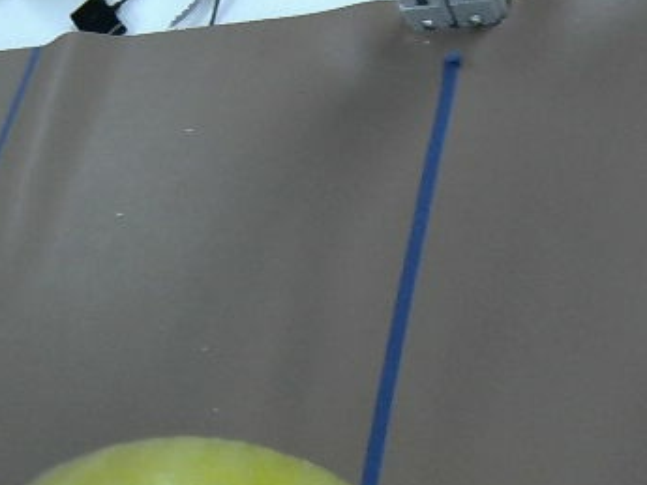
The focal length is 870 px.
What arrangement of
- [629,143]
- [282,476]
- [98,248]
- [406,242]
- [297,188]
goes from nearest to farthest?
[282,476], [629,143], [406,242], [297,188], [98,248]

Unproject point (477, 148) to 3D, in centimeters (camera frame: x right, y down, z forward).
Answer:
(9.4, -5.7, 53.3)

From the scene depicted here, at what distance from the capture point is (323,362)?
0.507 metres

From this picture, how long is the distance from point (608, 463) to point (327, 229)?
0.229m

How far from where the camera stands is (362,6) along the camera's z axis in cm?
63.4

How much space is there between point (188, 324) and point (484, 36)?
268mm

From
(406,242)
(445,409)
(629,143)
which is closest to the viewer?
(445,409)

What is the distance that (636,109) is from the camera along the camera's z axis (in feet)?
1.633

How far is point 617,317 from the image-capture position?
44.3 centimetres

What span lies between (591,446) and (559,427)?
19 mm

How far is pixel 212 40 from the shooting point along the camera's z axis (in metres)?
0.690

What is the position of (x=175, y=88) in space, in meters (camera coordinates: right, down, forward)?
(-0.113, -0.117, 0.682)

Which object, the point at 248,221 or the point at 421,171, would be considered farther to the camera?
the point at 248,221

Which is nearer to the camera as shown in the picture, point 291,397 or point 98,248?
point 291,397

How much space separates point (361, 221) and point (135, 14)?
49.4 centimetres

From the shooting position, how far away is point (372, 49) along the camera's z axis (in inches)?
24.02

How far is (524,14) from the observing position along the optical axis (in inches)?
22.24

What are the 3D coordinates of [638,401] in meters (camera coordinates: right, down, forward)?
(0.156, 0.079, 0.418)

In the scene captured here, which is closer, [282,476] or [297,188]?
[282,476]

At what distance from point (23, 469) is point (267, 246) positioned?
0.217 metres

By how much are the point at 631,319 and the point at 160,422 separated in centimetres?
28.7

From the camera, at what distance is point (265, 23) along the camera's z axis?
673 mm

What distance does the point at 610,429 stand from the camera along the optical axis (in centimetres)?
41.7
